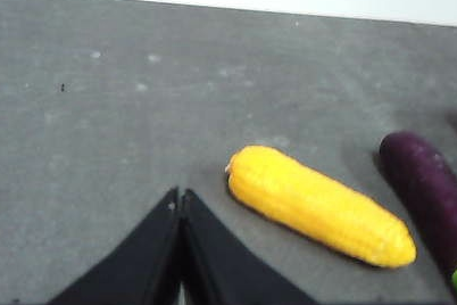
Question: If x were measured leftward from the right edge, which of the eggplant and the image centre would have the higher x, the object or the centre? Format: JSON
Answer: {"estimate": "the centre"}

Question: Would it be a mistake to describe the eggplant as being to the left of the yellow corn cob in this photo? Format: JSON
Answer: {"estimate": "yes"}

